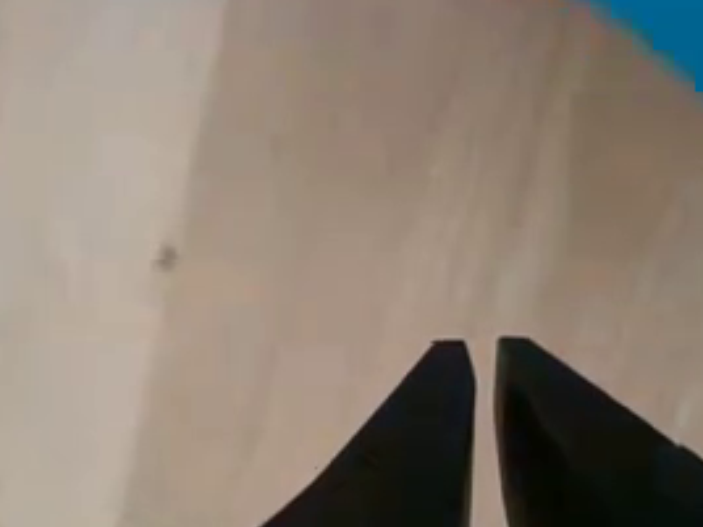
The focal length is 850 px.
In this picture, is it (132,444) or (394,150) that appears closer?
(394,150)

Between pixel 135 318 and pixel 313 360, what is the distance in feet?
0.136

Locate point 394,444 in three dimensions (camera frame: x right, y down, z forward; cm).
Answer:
(0.4, 1.6, 7.5)

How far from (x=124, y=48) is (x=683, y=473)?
14.2 cm

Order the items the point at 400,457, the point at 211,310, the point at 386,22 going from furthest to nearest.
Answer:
the point at 211,310 → the point at 386,22 → the point at 400,457

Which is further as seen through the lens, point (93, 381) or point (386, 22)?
point (93, 381)

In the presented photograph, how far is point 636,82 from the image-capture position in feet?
0.507

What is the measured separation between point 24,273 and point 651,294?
13.7 cm

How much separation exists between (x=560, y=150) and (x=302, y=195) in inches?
2.07

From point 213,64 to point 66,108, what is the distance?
34 millimetres

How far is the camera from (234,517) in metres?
0.207

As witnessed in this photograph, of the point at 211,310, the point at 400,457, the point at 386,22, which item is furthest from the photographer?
the point at 211,310

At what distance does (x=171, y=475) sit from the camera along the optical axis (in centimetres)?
20.6

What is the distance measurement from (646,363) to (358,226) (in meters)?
0.066

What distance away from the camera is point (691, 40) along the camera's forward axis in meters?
0.094

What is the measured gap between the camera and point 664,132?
6.16 inches

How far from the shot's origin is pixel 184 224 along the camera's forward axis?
0.184 m

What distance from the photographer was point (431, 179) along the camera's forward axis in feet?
0.555

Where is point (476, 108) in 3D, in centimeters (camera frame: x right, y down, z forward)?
(2.4, -3.0, 16.3)

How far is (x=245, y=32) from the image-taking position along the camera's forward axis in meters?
0.167

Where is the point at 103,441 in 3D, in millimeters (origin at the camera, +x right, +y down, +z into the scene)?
(-58, 42, 207)

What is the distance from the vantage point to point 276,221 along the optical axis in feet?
0.588

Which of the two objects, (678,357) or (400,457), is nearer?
(400,457)
